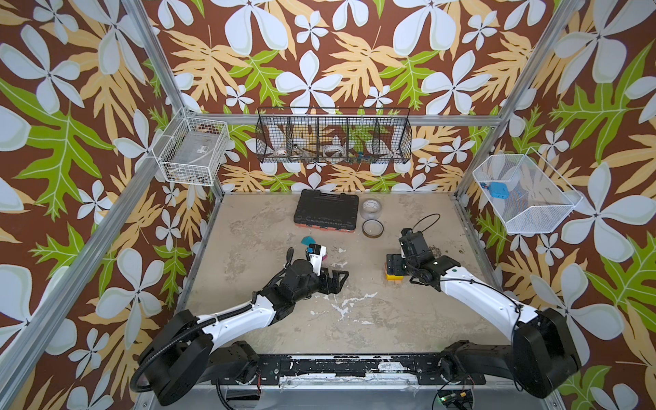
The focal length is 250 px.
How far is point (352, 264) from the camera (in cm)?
98.9
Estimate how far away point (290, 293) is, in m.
0.64
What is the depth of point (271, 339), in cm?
81.9
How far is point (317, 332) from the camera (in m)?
0.83
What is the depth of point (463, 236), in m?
1.08
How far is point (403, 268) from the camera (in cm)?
76.0
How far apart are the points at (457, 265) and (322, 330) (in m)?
0.48
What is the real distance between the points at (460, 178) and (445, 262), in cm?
74.4
